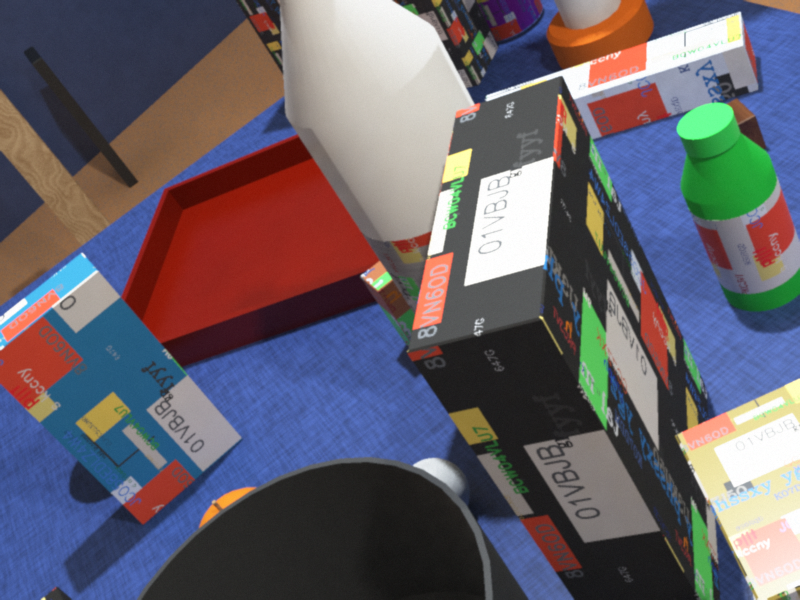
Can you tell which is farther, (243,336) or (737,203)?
(243,336)

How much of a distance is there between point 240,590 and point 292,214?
1.536 feet

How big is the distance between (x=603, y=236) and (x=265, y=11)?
624 mm

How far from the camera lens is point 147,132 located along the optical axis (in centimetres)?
362.9

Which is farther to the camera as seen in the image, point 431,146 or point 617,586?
point 431,146

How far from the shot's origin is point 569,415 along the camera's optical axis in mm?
415

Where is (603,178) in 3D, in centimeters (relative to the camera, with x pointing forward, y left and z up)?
(51.9, -9.6, 5.7)

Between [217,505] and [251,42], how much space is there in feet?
10.868

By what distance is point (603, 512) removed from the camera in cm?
45.2

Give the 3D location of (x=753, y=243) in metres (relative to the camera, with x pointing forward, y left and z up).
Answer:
(0.609, -0.195, 0.031)

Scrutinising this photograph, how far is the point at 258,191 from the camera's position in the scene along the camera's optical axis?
1048 mm

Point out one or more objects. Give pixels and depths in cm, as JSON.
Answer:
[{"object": "bottle", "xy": [739, 211], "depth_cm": 59.5}]

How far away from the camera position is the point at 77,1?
11.679 feet

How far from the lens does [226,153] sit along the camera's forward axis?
115.3cm

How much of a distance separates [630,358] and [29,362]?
39.2 cm

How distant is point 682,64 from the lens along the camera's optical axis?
0.792 m

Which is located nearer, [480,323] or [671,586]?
[480,323]

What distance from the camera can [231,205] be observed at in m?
1.054
